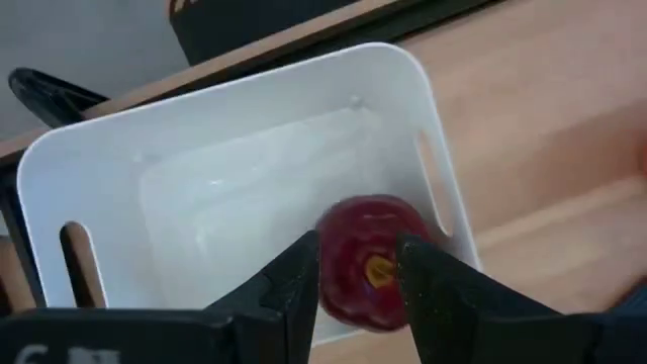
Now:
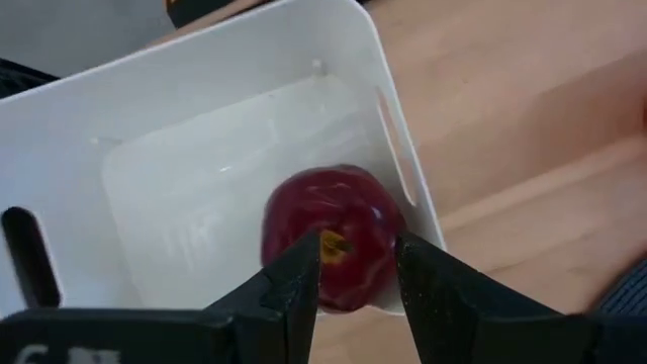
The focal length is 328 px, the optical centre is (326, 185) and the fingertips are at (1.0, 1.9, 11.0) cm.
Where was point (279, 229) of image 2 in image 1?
[331, 253]
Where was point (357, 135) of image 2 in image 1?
[387, 160]
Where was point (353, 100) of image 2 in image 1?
[387, 132]
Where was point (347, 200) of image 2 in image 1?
[395, 229]
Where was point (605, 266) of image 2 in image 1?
[606, 292]
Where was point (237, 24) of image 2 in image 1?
[286, 72]
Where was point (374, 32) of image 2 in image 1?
[425, 81]
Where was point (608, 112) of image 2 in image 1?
[608, 155]
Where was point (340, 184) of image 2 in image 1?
[389, 215]
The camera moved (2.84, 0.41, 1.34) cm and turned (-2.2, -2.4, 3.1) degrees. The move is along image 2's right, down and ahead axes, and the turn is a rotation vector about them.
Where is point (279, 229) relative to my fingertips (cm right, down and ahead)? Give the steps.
Same point in image 1: (331, 253)
Lens distortion: small
Without the rotation = (331, 253) rotated by (2.2, 2.4, -3.1) degrees = (348, 239)
Disparity in x = 348 - 279 = 69 px
Pixels from centre = 348 - 326 = 22 px
Depth = (focal length × move right - pixels from centre × move ahead) / disparity = (328 × 2.84 - 22 × 1.34) / 69 = (931.52 - 29.48) / 69 = 902.04 / 69 = 13.1 cm
Right of the camera = (x - centre x) × depth / focal length = (279 - 326) × 13.1 / 328 = -1.9 cm
Down from the camera = (y - centre y) × depth / focal length = (229 - 185) × 13.1 / 328 = 1.8 cm
From the fingertips = (right, down, depth) - fingertips = (-1.9, 1.8, 13.1) - (1.0, 1.9, 11.0) = (-2.9, -0.1, 2.1) cm
Would the fingertips close on that exact spot? no
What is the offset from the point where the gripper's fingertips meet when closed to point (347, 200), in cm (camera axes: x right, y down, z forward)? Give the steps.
Same point in image 1: (395, 229)
Lens distortion: small
Without the rotation = (395, 229) rotated by (2.2, 2.4, -3.1) degrees = (411, 212)
Disparity in x = 411 - 347 = 64 px
Pixels from centre = 411 - 326 = 85 px
Depth = (focal length × move right - pixels from centre × move ahead) / disparity = (328 × 2.84 - 85 × 1.34) / 64 = (931.52 - 113.9) / 64 = 817.62 / 64 = 12.8 cm
Right of the camera = (x - centre x) × depth / focal length = (347 - 326) × 12.8 / 328 = 0.8 cm
Down from the camera = (y - centre y) × depth / focal length = (200 - 185) × 12.8 / 328 = 0.6 cm
From the fingertips = (right, down, depth) - fingertips = (0.8, 0.6, 12.8) - (1.0, 1.9, 11.0) = (-0.2, -1.3, 1.8) cm
Would the fingertips close on that exact spot? no
